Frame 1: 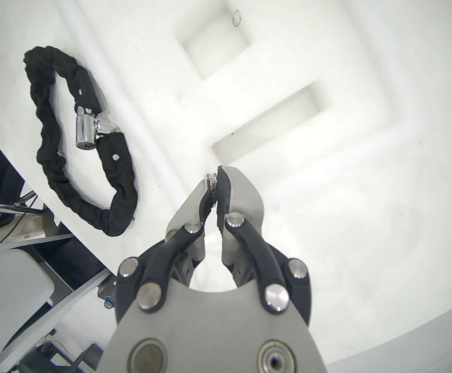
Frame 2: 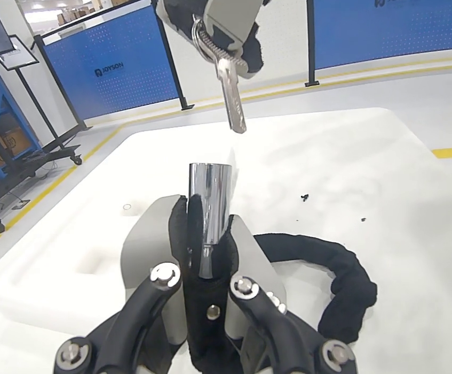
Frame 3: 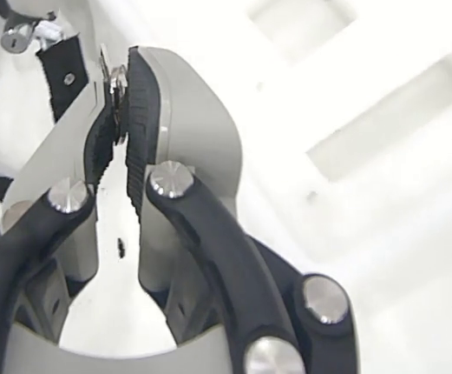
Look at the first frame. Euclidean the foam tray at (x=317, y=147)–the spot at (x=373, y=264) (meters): 0.160
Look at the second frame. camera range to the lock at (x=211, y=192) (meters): 0.108
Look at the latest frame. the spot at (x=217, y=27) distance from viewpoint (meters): 0.271
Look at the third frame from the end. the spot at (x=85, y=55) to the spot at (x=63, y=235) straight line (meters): 0.685
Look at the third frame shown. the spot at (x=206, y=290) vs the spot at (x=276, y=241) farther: spot at (x=276, y=241)
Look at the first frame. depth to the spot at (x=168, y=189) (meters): 0.216
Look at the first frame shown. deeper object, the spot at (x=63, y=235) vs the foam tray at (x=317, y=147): spot at (x=63, y=235)
